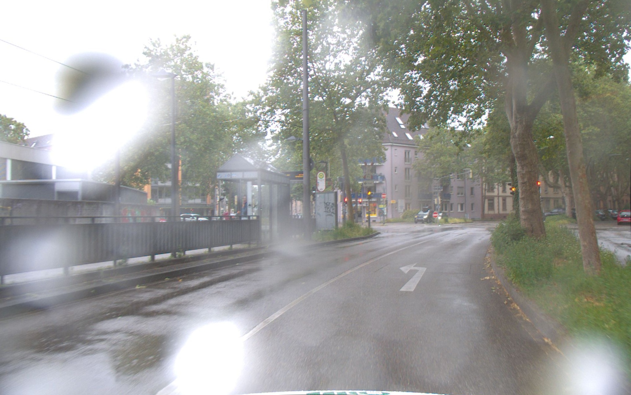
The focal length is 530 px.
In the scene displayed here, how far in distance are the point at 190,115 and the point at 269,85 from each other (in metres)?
13.9

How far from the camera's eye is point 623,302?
537cm

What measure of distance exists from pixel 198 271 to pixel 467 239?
1633 cm

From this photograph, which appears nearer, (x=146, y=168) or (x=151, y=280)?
(x=151, y=280)

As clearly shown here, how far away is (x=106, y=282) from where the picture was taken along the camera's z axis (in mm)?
9544

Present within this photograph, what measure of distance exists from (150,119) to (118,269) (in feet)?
122

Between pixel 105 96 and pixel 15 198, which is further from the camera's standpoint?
pixel 105 96

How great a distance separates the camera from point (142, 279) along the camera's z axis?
10.6 meters

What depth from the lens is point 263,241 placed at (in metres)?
19.6

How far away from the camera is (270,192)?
20.0 m

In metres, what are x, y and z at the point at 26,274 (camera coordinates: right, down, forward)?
(-4.80, 1.23, 8.65)

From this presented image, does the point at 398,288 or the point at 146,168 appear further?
the point at 146,168

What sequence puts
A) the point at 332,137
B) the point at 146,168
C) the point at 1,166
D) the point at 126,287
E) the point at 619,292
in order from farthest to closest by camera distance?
the point at 146,168
the point at 332,137
the point at 1,166
the point at 126,287
the point at 619,292

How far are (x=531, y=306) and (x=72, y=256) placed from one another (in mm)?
7759

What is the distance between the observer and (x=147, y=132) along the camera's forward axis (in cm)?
4511

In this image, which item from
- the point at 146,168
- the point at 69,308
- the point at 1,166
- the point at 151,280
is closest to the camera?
the point at 69,308

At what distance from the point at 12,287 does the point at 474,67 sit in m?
11.1

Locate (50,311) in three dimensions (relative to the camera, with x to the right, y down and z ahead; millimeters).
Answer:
(-3794, 1560, 7445)

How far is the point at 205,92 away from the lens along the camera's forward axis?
163 feet

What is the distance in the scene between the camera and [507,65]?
1390 centimetres

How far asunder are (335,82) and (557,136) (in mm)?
14020

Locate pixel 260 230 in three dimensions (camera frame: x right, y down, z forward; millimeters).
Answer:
(-2100, 1208, 18571)

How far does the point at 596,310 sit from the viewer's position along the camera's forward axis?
5594mm
